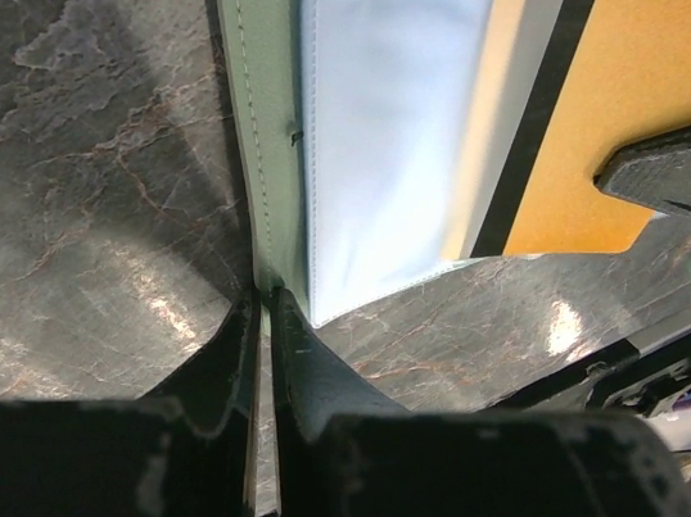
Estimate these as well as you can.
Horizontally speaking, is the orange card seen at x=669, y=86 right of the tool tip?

yes

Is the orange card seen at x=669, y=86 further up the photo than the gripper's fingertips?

yes

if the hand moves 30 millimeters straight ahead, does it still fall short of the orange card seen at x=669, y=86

no

